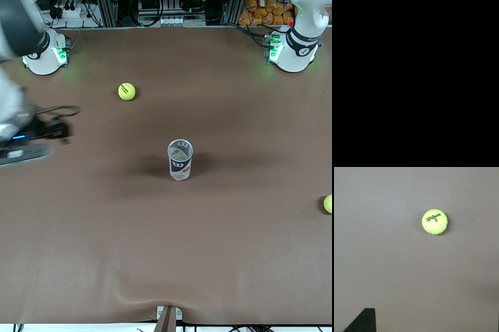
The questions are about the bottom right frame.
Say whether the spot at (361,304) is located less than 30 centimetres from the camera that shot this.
no
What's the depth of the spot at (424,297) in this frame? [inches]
approx. 25.1 inches
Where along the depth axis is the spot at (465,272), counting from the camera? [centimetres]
approx. 60.6 centimetres
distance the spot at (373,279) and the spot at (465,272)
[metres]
approx. 0.280 metres
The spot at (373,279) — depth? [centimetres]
approx. 66.7 centimetres
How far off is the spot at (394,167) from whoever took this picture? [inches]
approx. 24.4 inches
